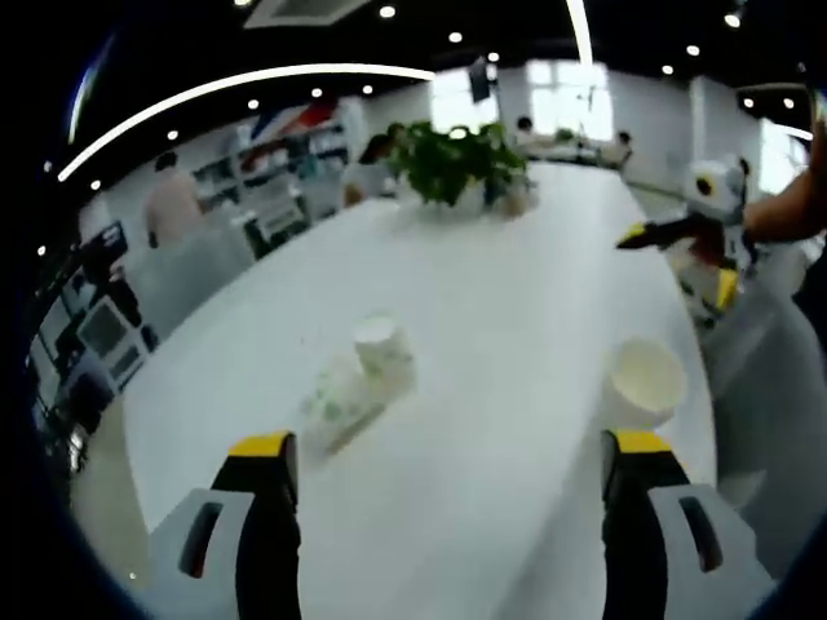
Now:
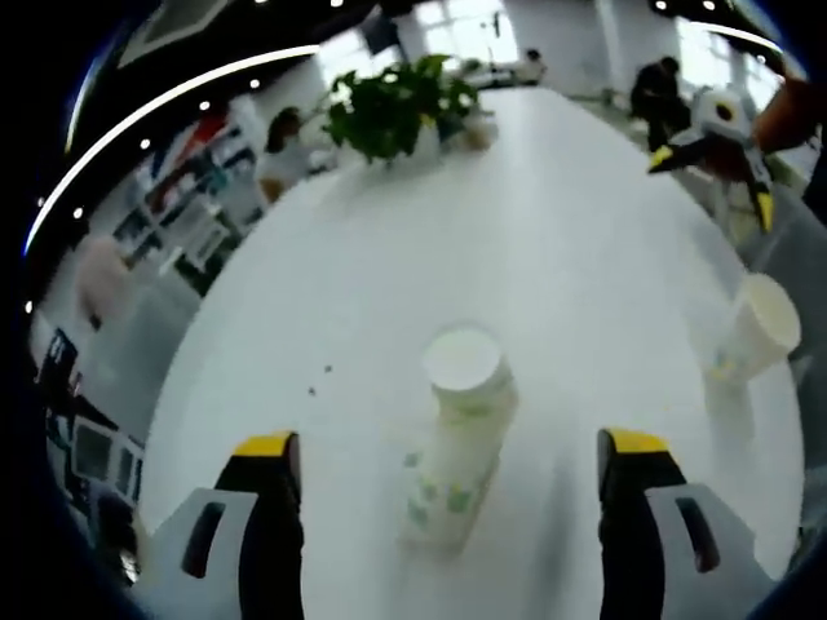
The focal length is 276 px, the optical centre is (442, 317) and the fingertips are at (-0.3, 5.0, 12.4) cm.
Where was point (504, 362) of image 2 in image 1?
[401, 337]
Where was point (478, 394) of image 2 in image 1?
[375, 350]
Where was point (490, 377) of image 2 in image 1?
[384, 340]
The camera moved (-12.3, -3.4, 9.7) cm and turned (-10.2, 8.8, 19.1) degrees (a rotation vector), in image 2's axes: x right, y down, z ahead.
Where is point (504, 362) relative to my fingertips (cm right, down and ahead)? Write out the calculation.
In image 1: (401, 337)
Lens distortion: small
Corrected for the turn = (401, 337) rotated by (10.2, -8.8, -19.1) degrees = (358, 308)
Disparity in x = 358 - 504 = -146 px
Pixels from centre = 358 - 442 = -84 px
Depth = (focal length * move right - pixels from centre * move ahead) / disparity = (276 * (-12.3) - (-84) * 9.7) / (-146) = (-3394.8 - (-814.8)) / (-146) = -2580 / (-146) = 17.7 cm
Right of the camera ≈ 4.1 cm
Down from the camera ≈ 3.0 cm
Offset = (right, down, depth) - fingertips = (4.1, 3.0, 17.7) - (-0.3, 5.0, 12.4) = (4.4, -2.0, 5.3) cm
Between the fingers? no
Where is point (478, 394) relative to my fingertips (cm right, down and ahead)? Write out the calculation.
In image 1: (375, 350)
Lens distortion: small
Corrected for the turn = (375, 350) rotated by (10.2, -8.8, -19.1) degrees = (337, 330)
Disparity in x = 337 - 478 = -141 px
Pixels from centre = 337 - 442 = -105 px
Depth = (focal length * move right - pixels from centre * move ahead) / disparity = (276 * (-12.3) - (-105) * 9.7) / (-141) = (-3394.8 - (-1018.5)) / (-141) = -2376.3 / (-141) = 16.9 cm
Right of the camera ≈ 2.3 cm
Down from the camera ≈ 4.9 cm
Offset = (right, down, depth) - fingertips = (2.3, 4.9, 16.9) - (-0.3, 5.0, 12.4) = (2.6, -0.1, 4.5) cm
Between the fingers? no
